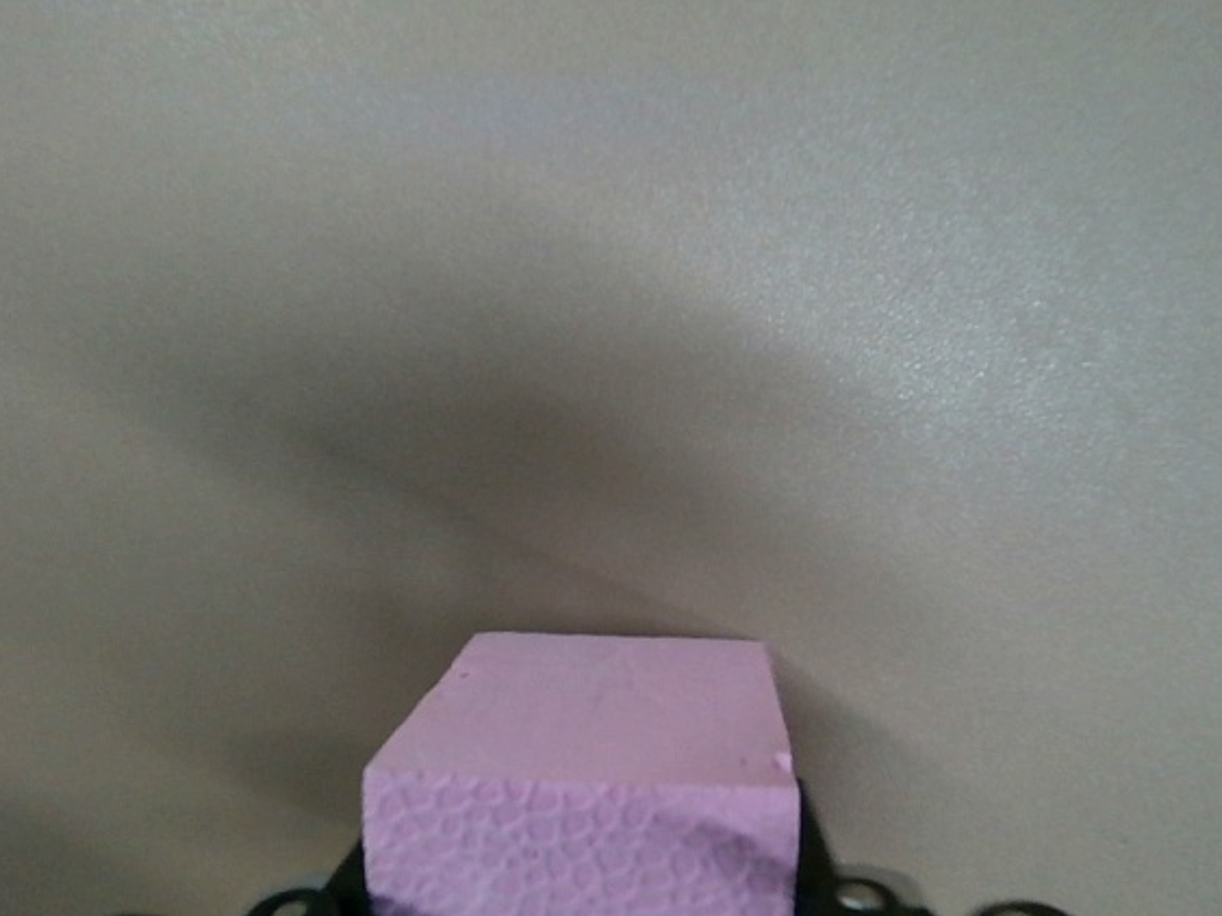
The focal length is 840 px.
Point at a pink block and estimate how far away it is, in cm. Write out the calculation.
Pixel: (580, 815)
Edge pixels: (365, 828), (797, 828)
Size in pixels = 797 - 365 = 432 px
Actual size ≈ 5.8 cm
Distance = focal length × actual size / size in pixels = 840 × 5.8 / 432 = 11.3 cm
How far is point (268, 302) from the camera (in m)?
0.160
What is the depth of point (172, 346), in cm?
16.3
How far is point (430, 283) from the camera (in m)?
0.157
